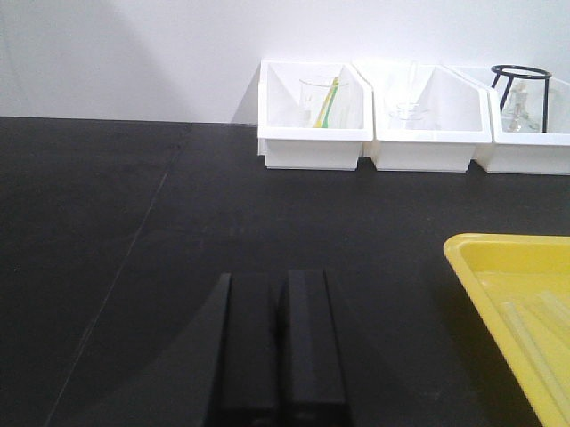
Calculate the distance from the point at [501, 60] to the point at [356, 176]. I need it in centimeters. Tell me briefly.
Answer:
The distance from the point at [501, 60] to the point at [356, 176] is 38.2 cm.
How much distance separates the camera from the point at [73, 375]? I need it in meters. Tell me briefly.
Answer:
Along the camera's viewing axis, the point at [73, 375] is 0.301 m out.
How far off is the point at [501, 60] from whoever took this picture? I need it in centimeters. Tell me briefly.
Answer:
Along the camera's viewing axis, the point at [501, 60] is 76.4 cm out.
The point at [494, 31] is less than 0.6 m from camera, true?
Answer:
no
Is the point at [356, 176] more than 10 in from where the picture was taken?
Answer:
yes
